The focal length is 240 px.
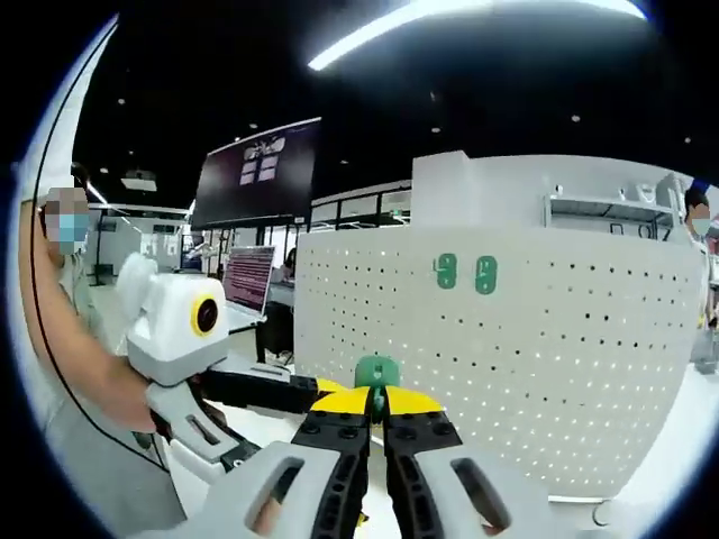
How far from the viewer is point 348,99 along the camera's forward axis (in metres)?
2.074

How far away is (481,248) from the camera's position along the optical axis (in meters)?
0.259

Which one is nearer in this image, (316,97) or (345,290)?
(345,290)

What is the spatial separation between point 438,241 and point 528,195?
263.7 cm

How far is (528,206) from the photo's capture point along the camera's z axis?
2.159 meters

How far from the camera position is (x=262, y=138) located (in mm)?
664

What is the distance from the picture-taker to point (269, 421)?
37.0cm

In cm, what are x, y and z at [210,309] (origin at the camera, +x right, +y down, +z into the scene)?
(-10.4, 2.1, 12.5)

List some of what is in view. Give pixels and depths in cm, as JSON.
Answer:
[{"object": "dark wall screen", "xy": [258, 168], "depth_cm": 66.4}, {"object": "green hook assembly", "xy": [376, 371], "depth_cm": 12.5}, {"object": "laptop", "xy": [249, 275], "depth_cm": 77.3}]

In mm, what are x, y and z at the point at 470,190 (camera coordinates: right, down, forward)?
(1162, -1032, 2559)

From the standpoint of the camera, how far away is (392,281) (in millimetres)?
341

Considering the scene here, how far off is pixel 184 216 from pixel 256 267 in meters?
5.486

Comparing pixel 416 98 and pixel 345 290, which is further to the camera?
pixel 416 98

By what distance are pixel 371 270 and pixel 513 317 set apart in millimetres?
217

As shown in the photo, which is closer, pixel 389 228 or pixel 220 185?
pixel 389 228

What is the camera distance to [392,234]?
1.118ft

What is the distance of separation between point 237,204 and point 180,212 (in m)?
5.429

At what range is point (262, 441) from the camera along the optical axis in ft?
1.006
